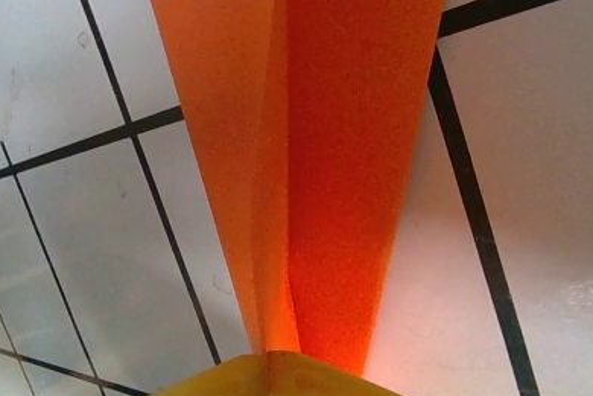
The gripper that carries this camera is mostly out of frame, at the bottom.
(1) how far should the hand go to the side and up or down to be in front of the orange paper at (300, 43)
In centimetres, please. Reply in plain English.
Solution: Go 0.7 centimetres right and 4.1 centimetres up.
